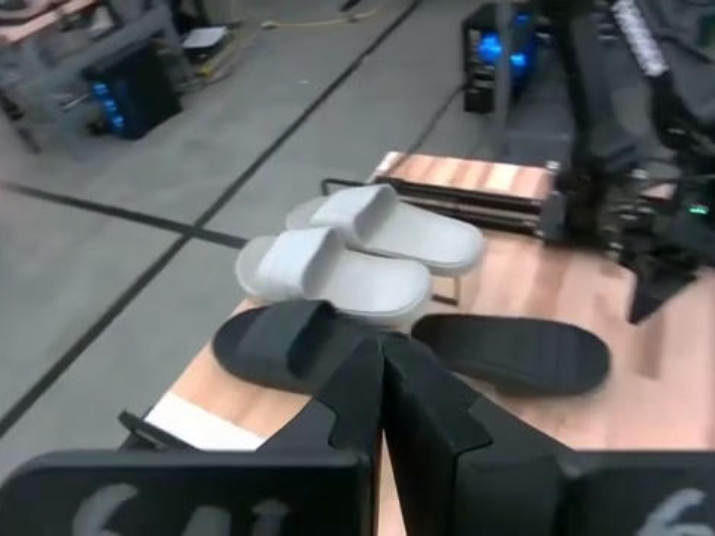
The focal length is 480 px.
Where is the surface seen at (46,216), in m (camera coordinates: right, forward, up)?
(-1.857, 2.771, 0.308)

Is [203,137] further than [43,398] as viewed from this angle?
Yes

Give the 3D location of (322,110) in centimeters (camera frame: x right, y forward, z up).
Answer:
(-23.1, 311.7, 101.5)

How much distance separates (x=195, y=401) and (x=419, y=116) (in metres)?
2.63

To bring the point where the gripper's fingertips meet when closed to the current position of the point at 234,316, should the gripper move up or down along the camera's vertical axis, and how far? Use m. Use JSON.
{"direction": "down", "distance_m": 0.035}

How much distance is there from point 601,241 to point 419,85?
265.0 centimetres

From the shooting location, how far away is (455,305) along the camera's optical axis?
72.8 centimetres

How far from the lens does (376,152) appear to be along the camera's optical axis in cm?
265.9

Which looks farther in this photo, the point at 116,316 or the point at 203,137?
the point at 203,137

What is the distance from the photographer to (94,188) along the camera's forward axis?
2921 mm

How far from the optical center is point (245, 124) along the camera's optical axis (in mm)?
3164

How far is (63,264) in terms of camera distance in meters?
2.41

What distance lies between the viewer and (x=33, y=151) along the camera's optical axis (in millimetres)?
3443

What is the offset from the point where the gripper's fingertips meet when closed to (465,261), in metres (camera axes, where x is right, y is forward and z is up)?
(0.117, 0.443, 0.028)

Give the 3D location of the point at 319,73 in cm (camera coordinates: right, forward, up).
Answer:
(-28.4, 354.6, 143.0)

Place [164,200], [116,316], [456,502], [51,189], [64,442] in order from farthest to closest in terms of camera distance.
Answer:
[51,189] > [164,200] > [116,316] > [64,442] > [456,502]

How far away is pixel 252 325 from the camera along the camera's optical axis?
50.5 cm

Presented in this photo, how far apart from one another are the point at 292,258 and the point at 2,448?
1.79 m

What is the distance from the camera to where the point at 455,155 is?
250.8 centimetres

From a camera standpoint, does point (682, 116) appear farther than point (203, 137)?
No

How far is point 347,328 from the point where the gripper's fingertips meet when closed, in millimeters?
401

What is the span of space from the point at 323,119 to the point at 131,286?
1.56 metres

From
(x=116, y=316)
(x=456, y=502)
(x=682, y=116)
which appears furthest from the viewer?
(x=116, y=316)

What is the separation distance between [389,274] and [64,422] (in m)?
1.72

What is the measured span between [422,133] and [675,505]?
110.68 inches

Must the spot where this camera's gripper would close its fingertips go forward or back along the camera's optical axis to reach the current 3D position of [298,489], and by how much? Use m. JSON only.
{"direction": "back", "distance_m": 0.074}

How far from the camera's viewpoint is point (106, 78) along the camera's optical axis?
2995 mm
